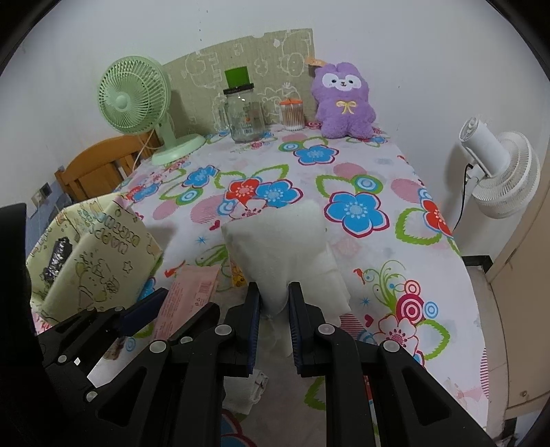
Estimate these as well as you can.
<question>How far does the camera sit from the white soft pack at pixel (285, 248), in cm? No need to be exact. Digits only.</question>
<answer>12</answer>
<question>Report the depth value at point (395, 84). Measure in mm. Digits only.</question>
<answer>395</answer>
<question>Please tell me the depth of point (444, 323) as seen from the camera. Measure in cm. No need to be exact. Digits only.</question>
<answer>13</answer>
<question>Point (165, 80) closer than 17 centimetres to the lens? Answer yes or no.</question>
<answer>No.</answer>
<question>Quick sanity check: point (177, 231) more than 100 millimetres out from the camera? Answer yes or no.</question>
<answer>Yes.</answer>
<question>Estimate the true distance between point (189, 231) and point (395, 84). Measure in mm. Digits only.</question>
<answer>617</answer>
